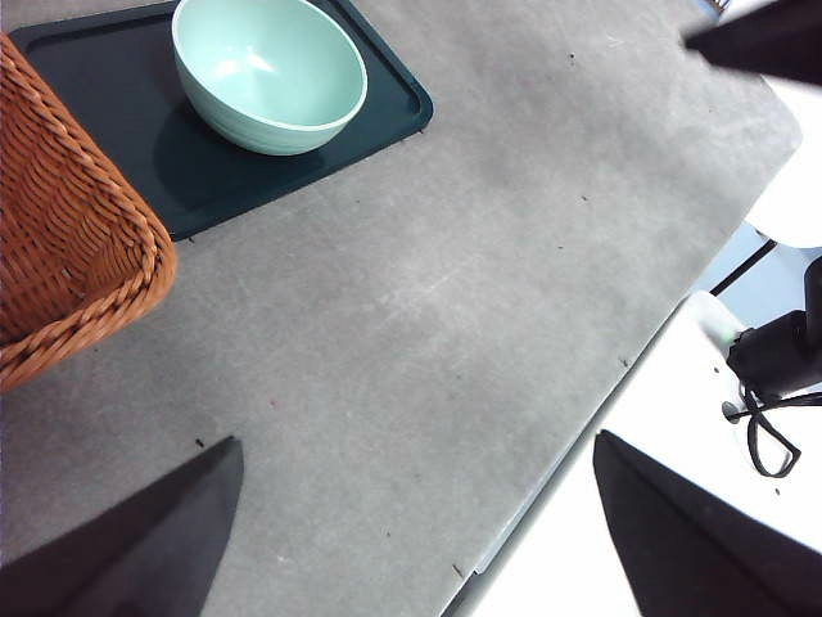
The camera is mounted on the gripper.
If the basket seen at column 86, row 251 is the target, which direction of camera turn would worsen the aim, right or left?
right
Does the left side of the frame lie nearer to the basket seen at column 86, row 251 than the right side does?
yes
